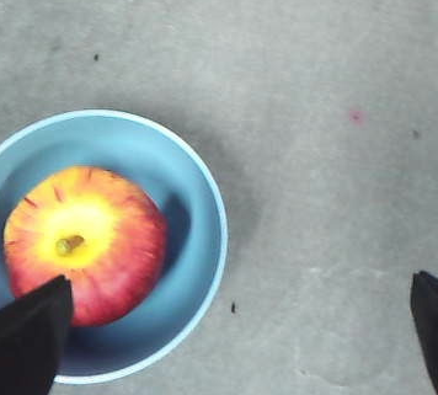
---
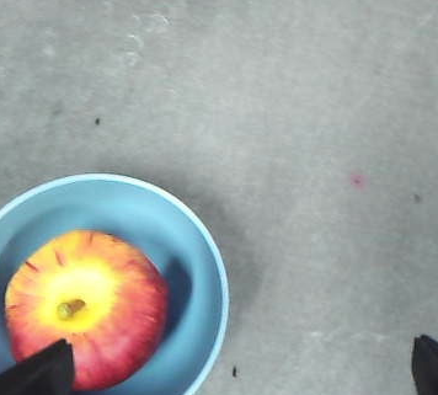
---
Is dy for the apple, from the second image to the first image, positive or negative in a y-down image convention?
negative

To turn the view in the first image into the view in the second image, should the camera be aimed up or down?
up

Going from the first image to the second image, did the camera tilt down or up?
up

